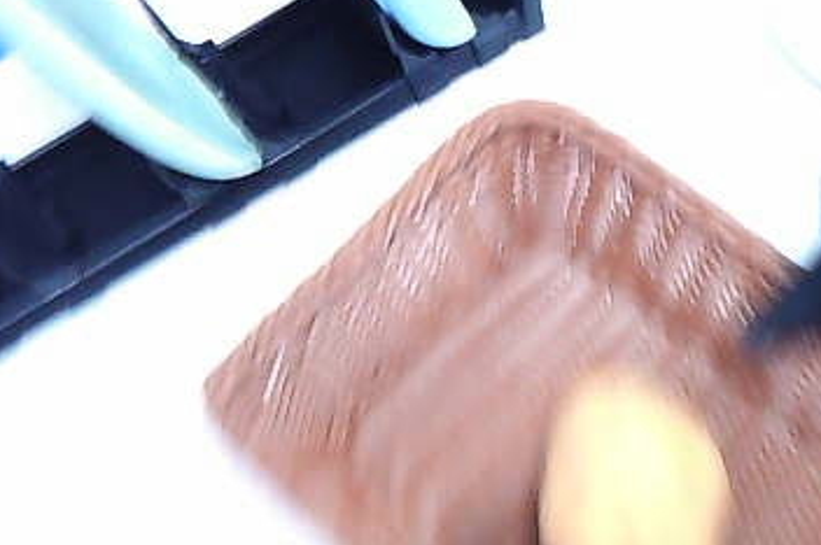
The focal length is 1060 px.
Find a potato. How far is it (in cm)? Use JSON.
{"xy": [633, 501], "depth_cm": 41.2}
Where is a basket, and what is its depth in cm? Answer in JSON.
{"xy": [495, 303], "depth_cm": 53.8}
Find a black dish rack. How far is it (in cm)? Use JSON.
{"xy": [50, 224], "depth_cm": 60.2}
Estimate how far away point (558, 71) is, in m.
0.64
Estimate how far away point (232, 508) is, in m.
0.53
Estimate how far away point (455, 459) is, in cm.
50.6
